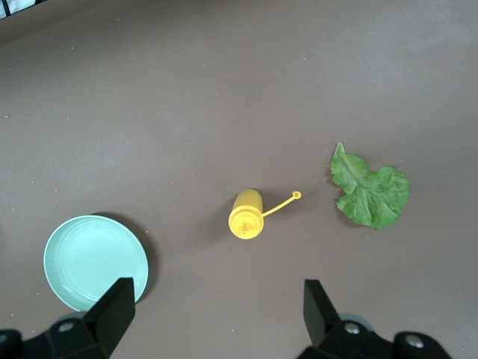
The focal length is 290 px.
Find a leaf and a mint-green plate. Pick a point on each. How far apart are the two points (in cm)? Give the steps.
Leaf: pixel (374, 200), depth ~ 50.7 cm
Mint-green plate: pixel (92, 250), depth ~ 54.6 cm
Gap in the image plane ~ 52.7 cm
Depth gap = 54.6 - 50.7 = 3.9 cm
Total distance = sqrt(gap in the image plane**2 + depth gap**2) = sqrt(52.7**2 + 3.9**2) = 52.8 cm
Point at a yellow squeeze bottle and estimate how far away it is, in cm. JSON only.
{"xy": [246, 217], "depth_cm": 37.8}
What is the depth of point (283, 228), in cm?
53.2
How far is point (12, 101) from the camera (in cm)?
52.2
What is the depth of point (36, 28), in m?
0.50
